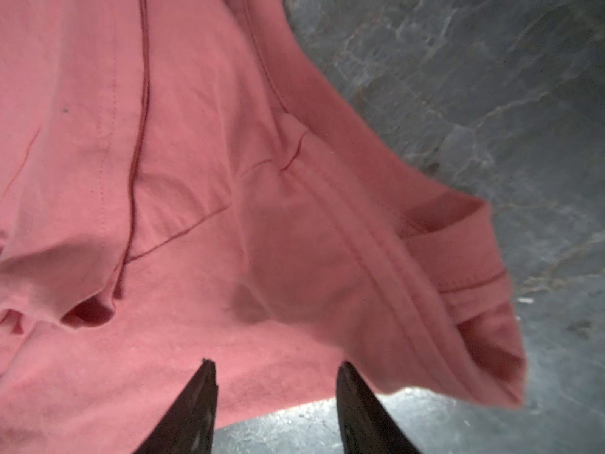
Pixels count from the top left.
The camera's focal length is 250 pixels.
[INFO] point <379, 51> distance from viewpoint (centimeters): 10.0
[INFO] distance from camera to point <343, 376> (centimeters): 8.7
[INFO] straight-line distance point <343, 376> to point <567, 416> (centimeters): 8.4
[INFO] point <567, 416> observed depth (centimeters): 10.2
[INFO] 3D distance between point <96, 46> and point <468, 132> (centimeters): 15.4
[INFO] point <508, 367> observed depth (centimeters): 9.9
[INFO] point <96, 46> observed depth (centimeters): 10.2
